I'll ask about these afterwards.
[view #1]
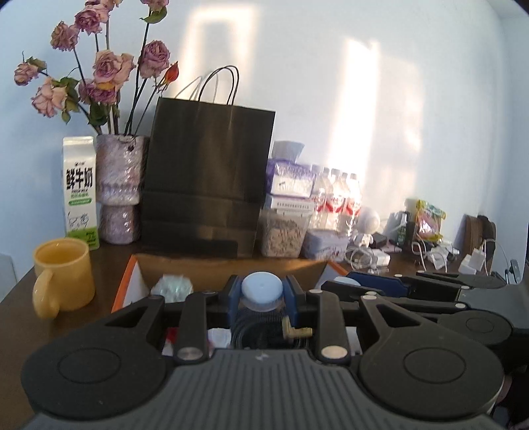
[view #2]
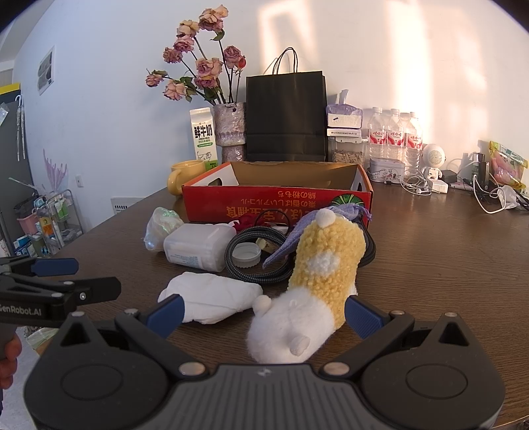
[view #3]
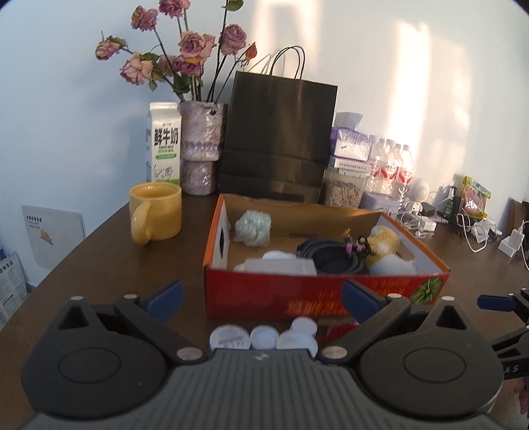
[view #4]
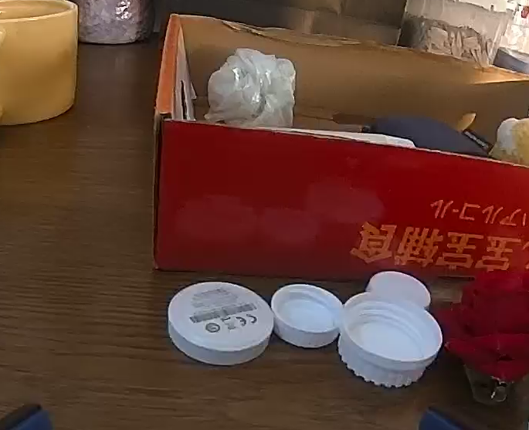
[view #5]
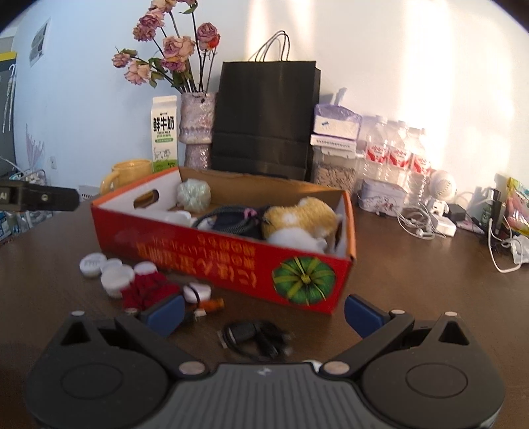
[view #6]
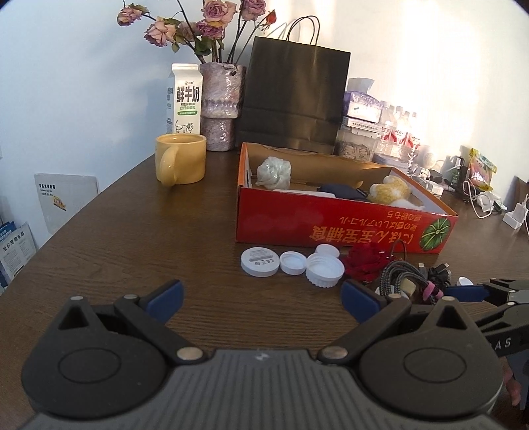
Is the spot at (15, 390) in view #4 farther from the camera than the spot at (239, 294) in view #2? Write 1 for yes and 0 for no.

0

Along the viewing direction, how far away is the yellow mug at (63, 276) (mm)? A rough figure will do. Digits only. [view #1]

238

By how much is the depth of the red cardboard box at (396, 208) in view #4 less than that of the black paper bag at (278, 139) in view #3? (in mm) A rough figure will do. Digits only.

332

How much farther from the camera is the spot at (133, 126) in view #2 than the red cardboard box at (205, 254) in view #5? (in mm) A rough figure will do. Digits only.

756

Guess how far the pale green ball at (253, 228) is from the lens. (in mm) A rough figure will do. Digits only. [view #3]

400

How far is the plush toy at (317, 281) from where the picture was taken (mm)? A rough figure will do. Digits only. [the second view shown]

184

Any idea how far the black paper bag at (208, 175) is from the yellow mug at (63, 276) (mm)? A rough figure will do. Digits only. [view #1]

344

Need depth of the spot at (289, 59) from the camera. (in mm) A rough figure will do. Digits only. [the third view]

585

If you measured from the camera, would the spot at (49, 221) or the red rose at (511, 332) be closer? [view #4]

red rose at (511, 332)

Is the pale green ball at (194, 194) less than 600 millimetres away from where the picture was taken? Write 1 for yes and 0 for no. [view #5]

1

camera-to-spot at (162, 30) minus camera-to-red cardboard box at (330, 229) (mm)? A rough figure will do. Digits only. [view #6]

96

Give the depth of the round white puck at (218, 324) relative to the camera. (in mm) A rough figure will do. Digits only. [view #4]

213

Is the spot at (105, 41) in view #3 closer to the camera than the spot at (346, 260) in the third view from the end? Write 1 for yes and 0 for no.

0

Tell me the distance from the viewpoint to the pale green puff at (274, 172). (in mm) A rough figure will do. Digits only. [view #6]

421

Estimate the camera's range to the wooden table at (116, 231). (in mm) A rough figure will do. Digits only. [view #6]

276

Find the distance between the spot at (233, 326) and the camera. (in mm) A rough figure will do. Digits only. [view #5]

200

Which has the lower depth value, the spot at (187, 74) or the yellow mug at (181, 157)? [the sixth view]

yellow mug at (181, 157)

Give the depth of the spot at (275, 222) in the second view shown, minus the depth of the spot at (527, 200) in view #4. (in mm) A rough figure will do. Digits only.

160

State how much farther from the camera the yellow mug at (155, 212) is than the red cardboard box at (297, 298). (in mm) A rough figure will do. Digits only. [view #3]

119

